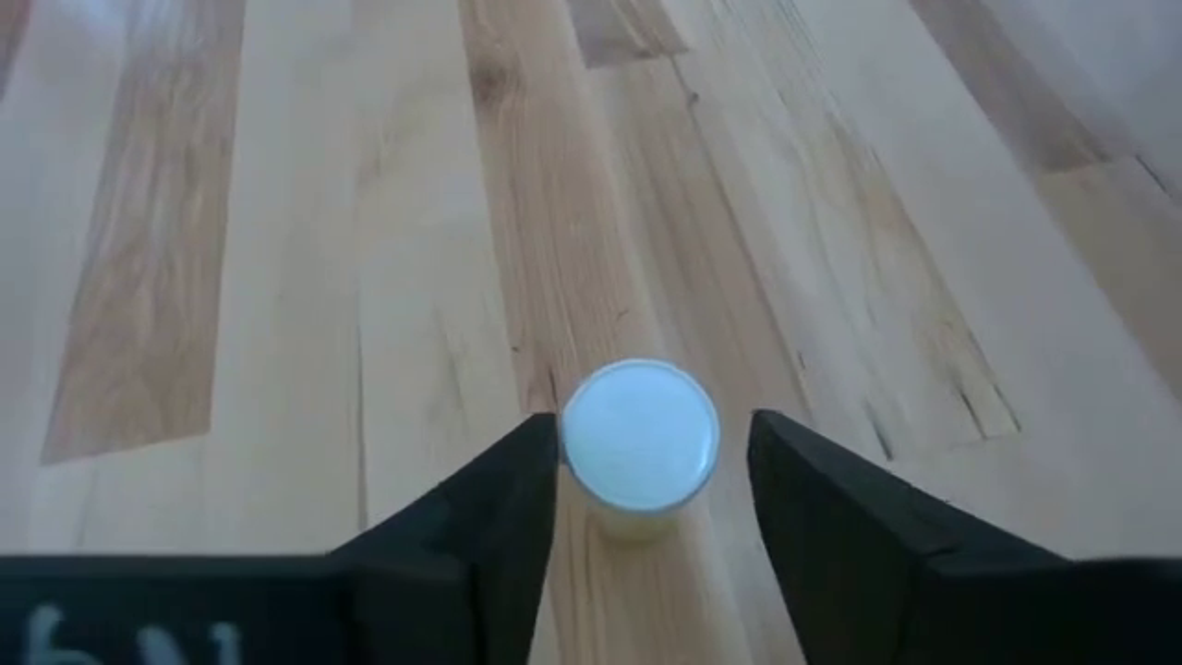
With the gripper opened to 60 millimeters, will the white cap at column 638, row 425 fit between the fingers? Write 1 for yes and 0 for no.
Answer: 1
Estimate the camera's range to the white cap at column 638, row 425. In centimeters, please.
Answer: ~9.9 centimeters
